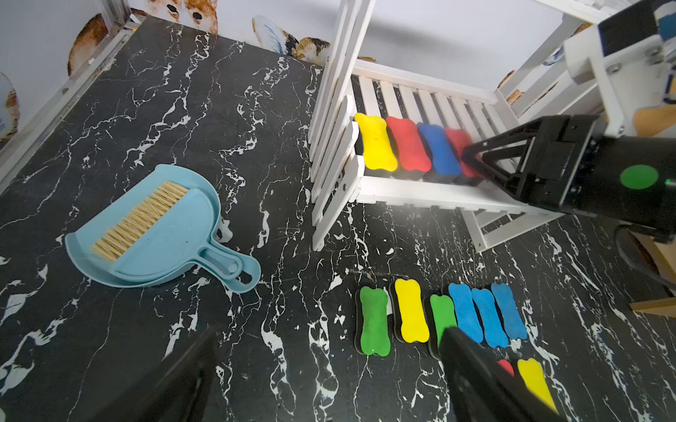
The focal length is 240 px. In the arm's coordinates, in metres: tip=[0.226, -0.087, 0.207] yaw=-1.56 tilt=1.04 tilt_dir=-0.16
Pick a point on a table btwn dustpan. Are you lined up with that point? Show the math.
Table btwn dustpan: at (161, 234)
Where the gripper would land if it went straight down: (280, 352)
Gap right in the picture ≈ -0.147 m
Gap up in the picture ≈ 0.110 m
Picture right, in the arm's axes = (cos(yaw), sin(yaw)) = (cos(-1.56), sin(-1.56)) = (0.011, -1.000)
Picture up, in the arm's axes = (-sin(yaw), cos(yaw)) = (1.000, 0.011)
Move = gap right × picture right + gap up × picture up = -0.147 × (0.011, -1.000) + 0.110 × (1.000, 0.011) = (0.108, 0.148) m
Goal = tip + move = (0.226, -0.087) + (0.108, 0.148) = (0.334, 0.061) m
Length of the move = √(0.108² + 0.148²) = 0.183 m
Lined up (within 0.02 m)? 0.183 ≥ 0.02, so no
